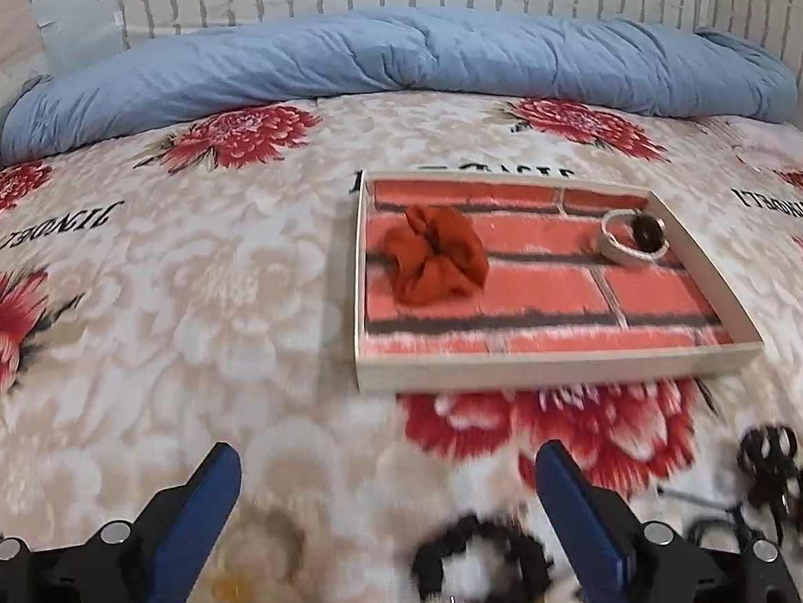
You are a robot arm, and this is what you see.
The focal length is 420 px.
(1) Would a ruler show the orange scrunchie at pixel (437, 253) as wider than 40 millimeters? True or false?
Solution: true
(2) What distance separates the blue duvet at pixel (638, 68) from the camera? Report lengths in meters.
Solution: 0.628 meters
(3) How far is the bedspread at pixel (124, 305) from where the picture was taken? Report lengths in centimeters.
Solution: 32.2 centimeters
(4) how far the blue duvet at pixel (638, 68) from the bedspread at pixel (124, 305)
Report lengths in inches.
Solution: 38.1 inches
